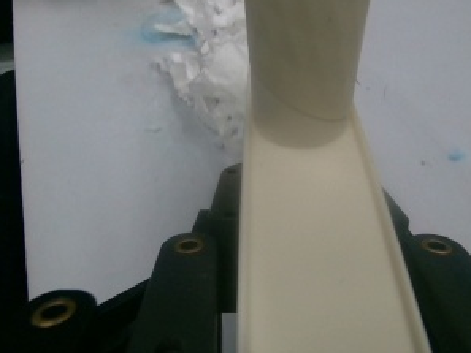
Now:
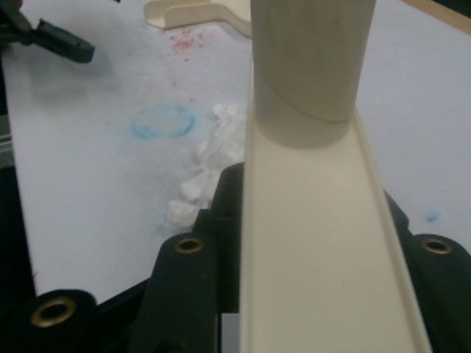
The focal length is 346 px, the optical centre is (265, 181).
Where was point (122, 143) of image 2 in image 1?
[128, 46]
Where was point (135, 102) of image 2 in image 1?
[147, 6]
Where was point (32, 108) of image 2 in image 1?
[37, 2]
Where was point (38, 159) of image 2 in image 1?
[39, 53]
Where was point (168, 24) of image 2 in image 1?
out of view
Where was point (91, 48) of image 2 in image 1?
out of view
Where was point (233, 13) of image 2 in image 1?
out of view
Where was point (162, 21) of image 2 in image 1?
out of view
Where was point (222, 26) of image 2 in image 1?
out of view
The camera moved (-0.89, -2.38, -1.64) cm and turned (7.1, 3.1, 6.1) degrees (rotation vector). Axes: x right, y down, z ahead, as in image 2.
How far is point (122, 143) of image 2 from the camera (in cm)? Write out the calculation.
Same point in image 1: (128, 46)
Lens distortion: small
With the camera's turn undone = (128, 46) rotated by (-7.1, -3.1, -6.1) degrees = (100, 107)
Disparity in y = 107 - 143 = -36 px
Pixels from centre = 107 - 181 = -74 px
Depth = (focal length × move down - pixels from centre × move ahead) / disparity = (346 × (-2.38) - (-74) × (-1.64)) / (-36) = (-823.48 - 121.36) / (-36) = -944.84 / (-36) = 26.2 cm
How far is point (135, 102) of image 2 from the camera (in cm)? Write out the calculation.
Same point in image 1: (147, 6)
Lens distortion: small
With the camera's turn undone = (147, 6) rotated by (-7.1, -3.1, -6.1) degrees = (117, 68)
Disparity in y = 68 - 102 = -34 px
Pixels from centre = 68 - 181 = -113 px
Depth = (focal length × move down - pixels from centre × move ahead) / disparity = (346 × (-2.38) - (-113) × (-1.64)) / (-34) = (-823.48 - 185.32) / (-34) = -1008.8 / (-34) = 29.7 cm
